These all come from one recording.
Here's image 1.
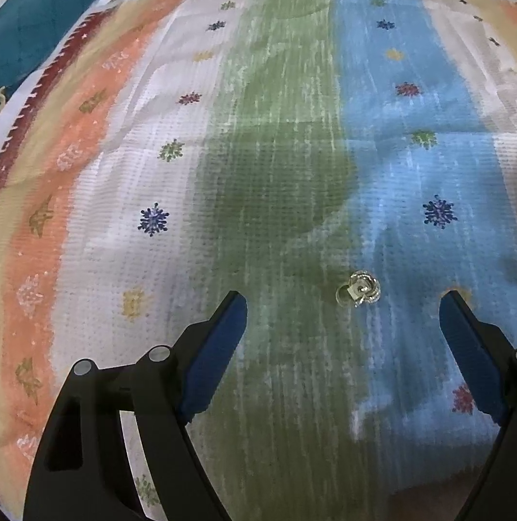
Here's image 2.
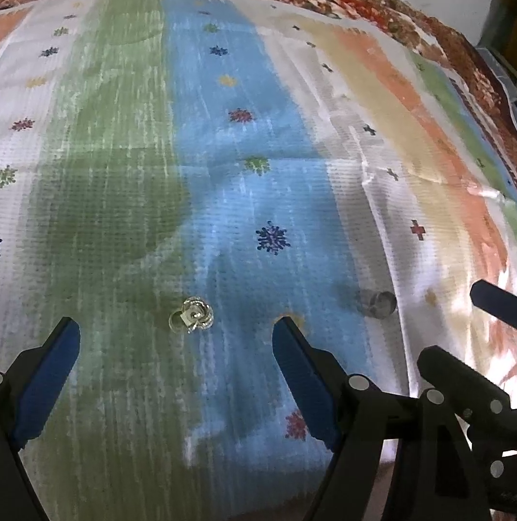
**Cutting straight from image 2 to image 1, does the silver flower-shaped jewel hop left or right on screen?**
Right.

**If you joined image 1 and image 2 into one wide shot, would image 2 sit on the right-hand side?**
Yes.

